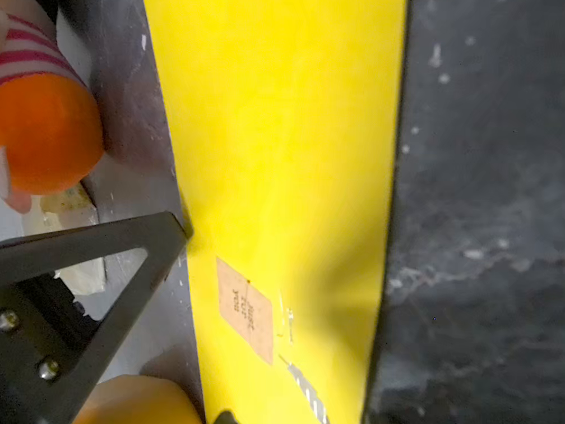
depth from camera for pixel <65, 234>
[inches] Around 5.8 inches.
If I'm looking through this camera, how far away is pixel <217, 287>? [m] Around 0.161 metres.
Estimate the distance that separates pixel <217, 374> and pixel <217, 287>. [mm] Around 51 millimetres.
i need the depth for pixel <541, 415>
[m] Around 0.060 metres.
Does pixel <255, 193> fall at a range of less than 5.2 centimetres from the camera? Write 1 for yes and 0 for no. 0
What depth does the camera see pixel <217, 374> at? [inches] Around 7.3 inches.
